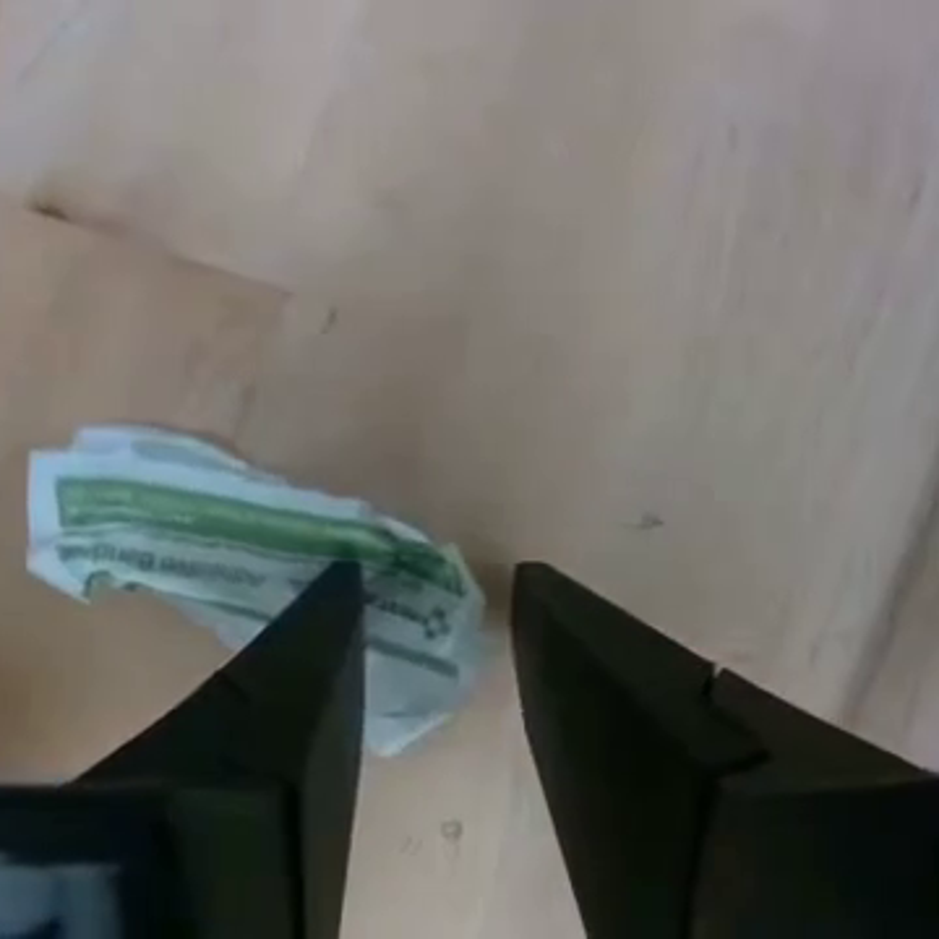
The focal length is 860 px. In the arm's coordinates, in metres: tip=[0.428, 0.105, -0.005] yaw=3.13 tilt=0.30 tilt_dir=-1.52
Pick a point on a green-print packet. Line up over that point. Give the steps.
Green-print packet: at (238, 554)
Where the gripper would land: (457, 608)
Gap right in the image ~ -0.028 m
Gap up in the image ~ 0.008 m
Image right, in the arm's axes = (cos(yaw), sin(yaw)) = (cos(3.13), sin(3.13)) = (-1.000, 0.012)
Image up, in the arm's axes = (-sin(yaw), cos(yaw)) = (-0.012, -1.000)
Move = gap right * image right + gap up * image up = -0.028 * (-1.000, 0.012) + 0.008 * (-0.012, -1.000) = (0.028, -0.008) m
Target = tip + move = (0.428, 0.105) + (0.028, -0.008) = (0.456, 0.097) m
Distance to move = sqrt(0.028**2 + (-0.008)**2) = 0.029 m
Lined up before the move (within 0.02 m)? 0.029 >= 0.02, so no
